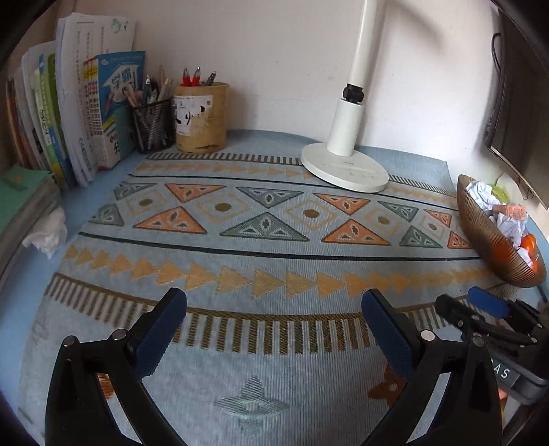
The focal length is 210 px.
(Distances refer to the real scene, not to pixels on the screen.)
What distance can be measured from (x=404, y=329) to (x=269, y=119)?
0.408 metres

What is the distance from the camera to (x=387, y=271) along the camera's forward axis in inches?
7.24

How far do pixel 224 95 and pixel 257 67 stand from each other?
0.327ft

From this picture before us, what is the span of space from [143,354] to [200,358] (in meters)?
0.069

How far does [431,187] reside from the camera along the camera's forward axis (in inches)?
14.17

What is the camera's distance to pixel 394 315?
2.98 inches

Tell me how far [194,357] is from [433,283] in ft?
0.774

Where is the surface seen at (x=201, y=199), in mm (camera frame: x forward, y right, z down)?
(237, -83, -35)

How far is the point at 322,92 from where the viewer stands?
0.335 meters

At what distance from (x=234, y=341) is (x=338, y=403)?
0.084 meters

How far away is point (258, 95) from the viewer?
0.344 metres

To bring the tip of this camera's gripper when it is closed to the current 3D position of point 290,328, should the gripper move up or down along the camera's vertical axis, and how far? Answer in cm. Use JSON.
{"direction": "down", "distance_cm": 3.6}

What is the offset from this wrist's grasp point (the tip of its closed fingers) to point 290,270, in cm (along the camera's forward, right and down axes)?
(4.5, 1.5, 0.1)

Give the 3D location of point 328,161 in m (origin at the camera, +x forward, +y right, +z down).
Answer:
(0.316, 0.089, -0.107)

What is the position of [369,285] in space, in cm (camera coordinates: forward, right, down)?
(17.1, 8.7, 5.0)

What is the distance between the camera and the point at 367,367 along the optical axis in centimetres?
11.5

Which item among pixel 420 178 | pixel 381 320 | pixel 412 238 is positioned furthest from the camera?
pixel 420 178

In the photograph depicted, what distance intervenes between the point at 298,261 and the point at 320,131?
316 mm

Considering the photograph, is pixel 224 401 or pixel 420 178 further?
pixel 420 178

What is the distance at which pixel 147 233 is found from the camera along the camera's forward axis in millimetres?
187

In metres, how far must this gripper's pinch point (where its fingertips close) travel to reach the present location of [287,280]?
0.041

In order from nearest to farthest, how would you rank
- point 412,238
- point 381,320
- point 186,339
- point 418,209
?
point 381,320
point 186,339
point 412,238
point 418,209

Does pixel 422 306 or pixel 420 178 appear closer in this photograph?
pixel 422 306

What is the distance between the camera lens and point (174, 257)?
6.75 inches

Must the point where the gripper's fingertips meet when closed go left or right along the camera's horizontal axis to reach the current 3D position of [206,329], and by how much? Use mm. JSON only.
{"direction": "left", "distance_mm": 45}

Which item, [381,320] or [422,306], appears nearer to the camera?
[381,320]

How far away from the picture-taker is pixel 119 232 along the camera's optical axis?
182 mm
